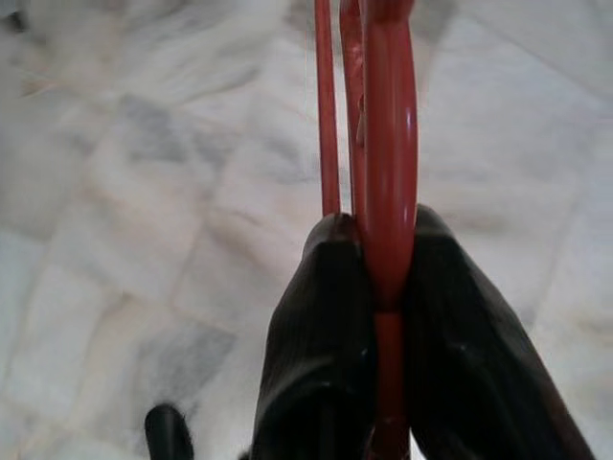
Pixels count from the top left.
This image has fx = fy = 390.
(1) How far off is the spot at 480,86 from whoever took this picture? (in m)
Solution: 0.780 m
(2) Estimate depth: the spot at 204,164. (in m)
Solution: 0.756 m
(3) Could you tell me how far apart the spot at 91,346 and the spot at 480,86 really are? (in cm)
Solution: 88.6 cm
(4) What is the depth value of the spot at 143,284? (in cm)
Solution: 71.2 cm
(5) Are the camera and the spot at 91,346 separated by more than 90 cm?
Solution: No
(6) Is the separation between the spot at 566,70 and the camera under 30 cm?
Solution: No
